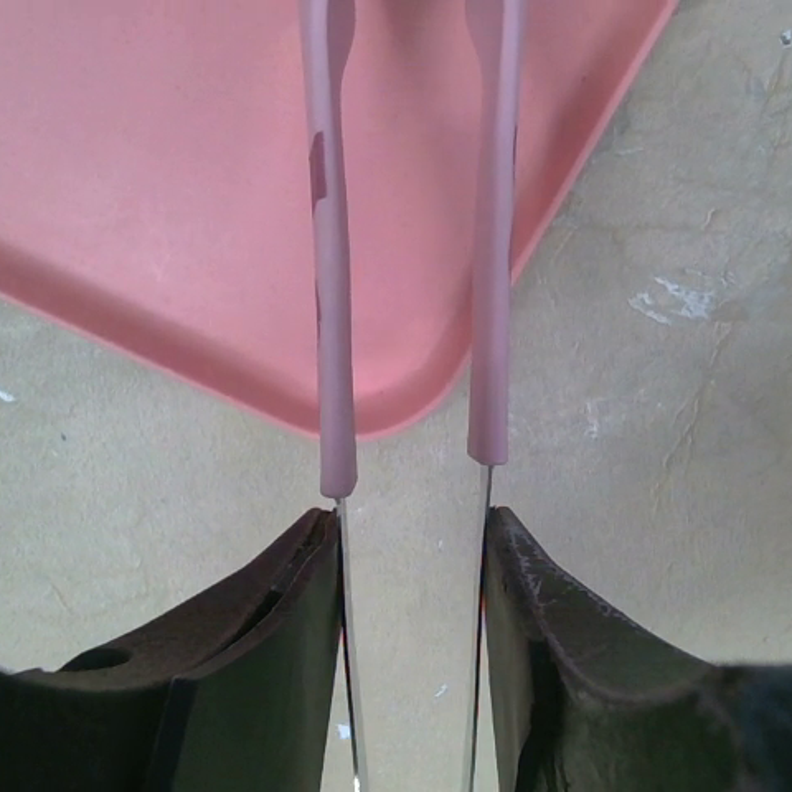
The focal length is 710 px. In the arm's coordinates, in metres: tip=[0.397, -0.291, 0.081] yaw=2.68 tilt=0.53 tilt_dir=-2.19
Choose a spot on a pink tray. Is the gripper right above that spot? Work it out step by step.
Pink tray: pixel (53, 141)
Going straight down, the gripper lands at: (405, 439)
Gap right in the picture ≈ -0.085 m
Gap up in the picture ≈ 0.077 m
Picture right, in the arm's axes = (cos(yaw), sin(yaw)) = (cos(2.68), sin(2.68)) = (-0.895, 0.445)
Picture up, in the arm's axes = (-sin(yaw), cos(yaw)) = (-0.445, -0.895)
Move = gap right × picture right + gap up × picture up = -0.085 × (-0.895, 0.445) + 0.077 × (-0.445, -0.895) = (0.042, -0.107) m
Target = tip + move = (0.397, -0.291) + (0.042, -0.107) = (0.439, -0.398) m
Distance to move = √(0.042² + (-0.107)²) = 0.115 m
Lined up (within 0.02 m)? 0.115 ≥ 0.02, so no
